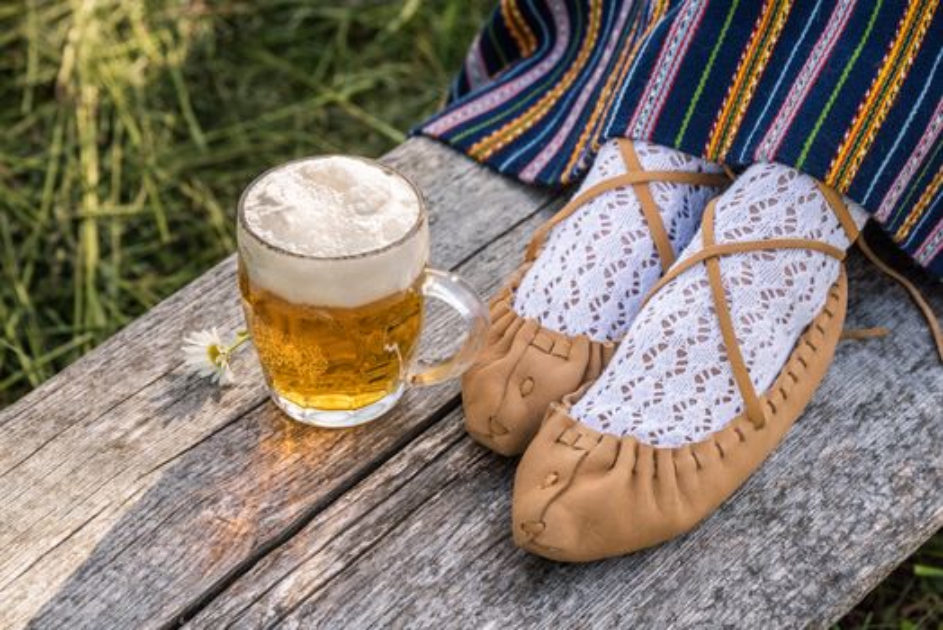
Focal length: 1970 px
From the viewpoint of this photo, the mug handle at pixel (470, 319) is 974 mm away.
Looking through the camera, the beer foam at pixel (332, 233) is about 915 mm away.
The distance separating the beer foam at pixel (332, 233) and the mug handle at pixel (470, 319) is roughly 96 mm.
Along its longest axis, the glass mug rim at pixel (344, 256) measures 89 mm.
